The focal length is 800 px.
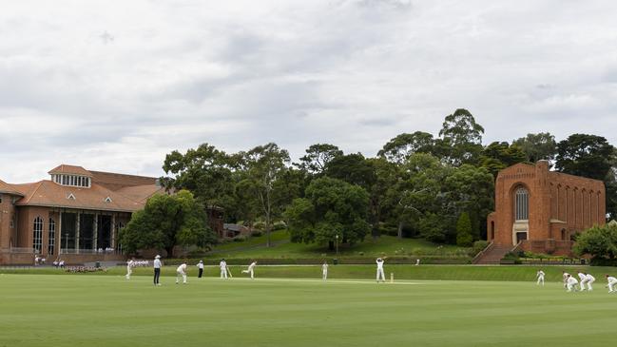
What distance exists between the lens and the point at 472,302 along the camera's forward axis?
28.4m

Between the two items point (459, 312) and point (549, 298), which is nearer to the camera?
point (459, 312)

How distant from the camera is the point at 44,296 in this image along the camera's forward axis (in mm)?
31156

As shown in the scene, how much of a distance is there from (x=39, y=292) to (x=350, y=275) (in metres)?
37.3

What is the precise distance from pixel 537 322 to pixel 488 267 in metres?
51.9

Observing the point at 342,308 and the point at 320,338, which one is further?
the point at 342,308

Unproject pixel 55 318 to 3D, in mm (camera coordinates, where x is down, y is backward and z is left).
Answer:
(3704, -20625, 6482)

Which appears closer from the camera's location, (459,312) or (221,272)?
(459,312)

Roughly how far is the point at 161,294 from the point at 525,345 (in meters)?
19.0

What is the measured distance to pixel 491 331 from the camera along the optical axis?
18.3 m

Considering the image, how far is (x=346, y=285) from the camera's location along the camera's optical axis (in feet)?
139

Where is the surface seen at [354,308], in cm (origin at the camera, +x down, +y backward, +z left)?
(416, -2480, -141)

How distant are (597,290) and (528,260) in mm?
38087

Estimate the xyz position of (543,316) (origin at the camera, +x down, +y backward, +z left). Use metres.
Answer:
(4.06, -22.89, -6.68)

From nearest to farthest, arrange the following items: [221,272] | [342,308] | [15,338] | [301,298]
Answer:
[15,338], [342,308], [301,298], [221,272]

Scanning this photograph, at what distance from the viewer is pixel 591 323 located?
2077 cm

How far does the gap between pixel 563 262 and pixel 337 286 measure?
137ft

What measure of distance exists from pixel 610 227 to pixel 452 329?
59.1 m

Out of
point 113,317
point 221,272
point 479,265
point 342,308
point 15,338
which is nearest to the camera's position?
point 15,338

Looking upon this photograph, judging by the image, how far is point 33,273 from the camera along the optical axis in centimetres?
7556

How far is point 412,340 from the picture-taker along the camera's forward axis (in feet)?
53.9

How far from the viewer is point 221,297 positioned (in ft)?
99.9

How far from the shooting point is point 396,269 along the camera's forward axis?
231 feet
